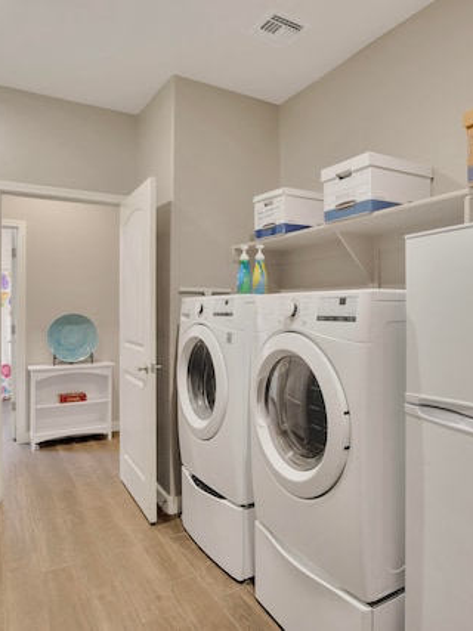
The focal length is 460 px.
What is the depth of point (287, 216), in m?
2.537
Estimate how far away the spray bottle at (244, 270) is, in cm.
260.4
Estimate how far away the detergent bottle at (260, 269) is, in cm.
252.3
